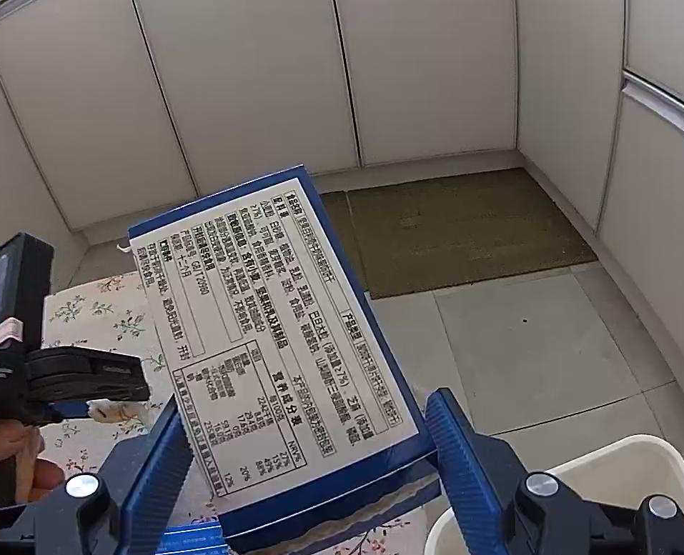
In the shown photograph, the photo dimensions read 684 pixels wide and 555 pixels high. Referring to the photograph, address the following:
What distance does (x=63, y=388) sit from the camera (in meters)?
0.18

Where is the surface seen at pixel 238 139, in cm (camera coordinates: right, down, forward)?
(-23.2, -31.5, 95.0)

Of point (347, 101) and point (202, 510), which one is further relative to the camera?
point (347, 101)

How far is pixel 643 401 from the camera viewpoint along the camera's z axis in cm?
56.1

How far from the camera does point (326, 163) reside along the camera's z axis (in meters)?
1.02

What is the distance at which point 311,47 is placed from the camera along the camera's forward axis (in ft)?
2.72

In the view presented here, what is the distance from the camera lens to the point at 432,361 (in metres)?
0.70

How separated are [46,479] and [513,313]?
734mm

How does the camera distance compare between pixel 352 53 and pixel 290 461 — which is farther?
pixel 352 53

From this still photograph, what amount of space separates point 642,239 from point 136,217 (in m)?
1.14

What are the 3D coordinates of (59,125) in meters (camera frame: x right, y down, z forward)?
(-0.665, -0.371, 0.849)

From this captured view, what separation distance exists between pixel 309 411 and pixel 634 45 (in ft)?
2.26

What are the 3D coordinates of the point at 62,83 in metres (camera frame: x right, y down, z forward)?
(-0.625, -0.450, 0.783)

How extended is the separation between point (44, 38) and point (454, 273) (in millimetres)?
1026

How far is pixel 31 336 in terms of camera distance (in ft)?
0.59

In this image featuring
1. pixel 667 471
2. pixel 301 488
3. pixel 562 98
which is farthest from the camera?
pixel 562 98

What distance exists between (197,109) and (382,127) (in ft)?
1.37

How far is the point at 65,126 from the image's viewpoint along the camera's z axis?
855mm

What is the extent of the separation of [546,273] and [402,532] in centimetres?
67.2

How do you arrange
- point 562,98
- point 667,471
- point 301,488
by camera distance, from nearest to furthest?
point 301,488, point 667,471, point 562,98

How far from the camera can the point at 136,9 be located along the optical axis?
0.72m

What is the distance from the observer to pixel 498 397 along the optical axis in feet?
2.05
